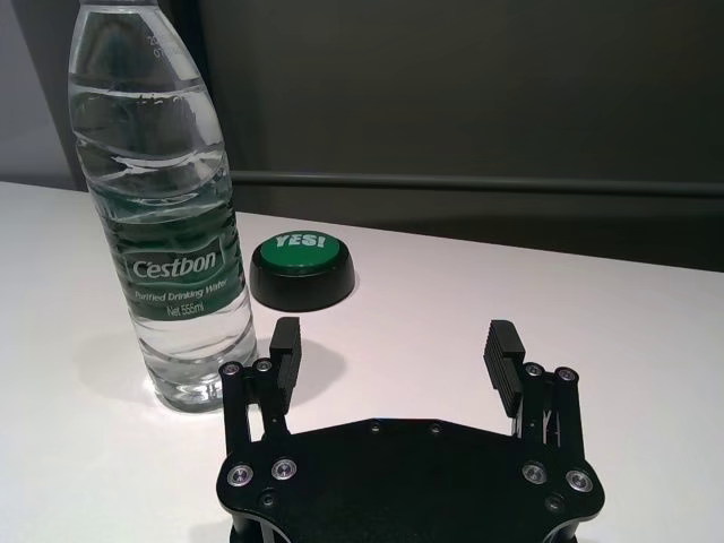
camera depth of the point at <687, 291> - 372mm.
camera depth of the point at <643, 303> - 357mm.
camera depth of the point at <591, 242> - 836mm.
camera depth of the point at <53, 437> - 254mm.
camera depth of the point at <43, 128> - 586mm.
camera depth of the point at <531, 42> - 683mm.
